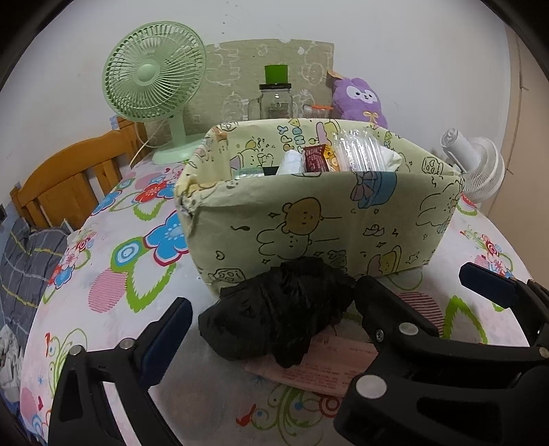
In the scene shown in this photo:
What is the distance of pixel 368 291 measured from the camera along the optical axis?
0.084 metres

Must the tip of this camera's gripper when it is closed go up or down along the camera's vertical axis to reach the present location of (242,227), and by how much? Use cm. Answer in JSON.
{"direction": "up", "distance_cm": 4.0}

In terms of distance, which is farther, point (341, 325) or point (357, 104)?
point (357, 104)

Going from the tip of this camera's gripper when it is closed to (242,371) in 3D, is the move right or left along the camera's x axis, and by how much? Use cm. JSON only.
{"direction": "left", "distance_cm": 2.2}

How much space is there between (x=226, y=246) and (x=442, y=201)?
0.467 ft

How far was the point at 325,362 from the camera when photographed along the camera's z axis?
0.110 meters

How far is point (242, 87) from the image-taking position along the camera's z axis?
0.460 metres

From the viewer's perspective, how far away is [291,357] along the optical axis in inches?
3.84

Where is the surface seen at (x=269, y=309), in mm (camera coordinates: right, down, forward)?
(-4, 35, 103)

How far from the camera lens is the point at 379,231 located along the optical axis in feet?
0.392

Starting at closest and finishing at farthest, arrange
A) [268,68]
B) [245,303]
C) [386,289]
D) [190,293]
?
[386,289], [245,303], [190,293], [268,68]

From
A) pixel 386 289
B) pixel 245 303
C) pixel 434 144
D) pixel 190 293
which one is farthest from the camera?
pixel 434 144

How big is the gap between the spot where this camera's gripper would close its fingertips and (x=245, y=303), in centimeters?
2.8

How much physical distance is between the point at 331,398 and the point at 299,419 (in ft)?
0.078

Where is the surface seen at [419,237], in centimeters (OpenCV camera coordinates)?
(10.7, -0.2, 13.1)

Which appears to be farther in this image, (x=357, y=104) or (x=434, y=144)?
(x=434, y=144)

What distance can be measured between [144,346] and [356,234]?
0.402 feet

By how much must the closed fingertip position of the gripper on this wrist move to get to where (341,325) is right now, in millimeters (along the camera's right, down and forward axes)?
(46, 26, 7)

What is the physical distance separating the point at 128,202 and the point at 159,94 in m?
0.203

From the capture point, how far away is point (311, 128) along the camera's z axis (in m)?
0.210

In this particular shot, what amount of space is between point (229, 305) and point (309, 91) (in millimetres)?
602

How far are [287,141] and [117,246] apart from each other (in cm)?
24.0

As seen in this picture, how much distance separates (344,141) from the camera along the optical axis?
0.164m

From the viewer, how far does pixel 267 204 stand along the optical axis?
3.66 inches

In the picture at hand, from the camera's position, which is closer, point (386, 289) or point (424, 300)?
point (386, 289)

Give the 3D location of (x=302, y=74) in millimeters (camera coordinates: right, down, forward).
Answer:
(71, -457, 450)

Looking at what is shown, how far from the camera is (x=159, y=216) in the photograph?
247 mm
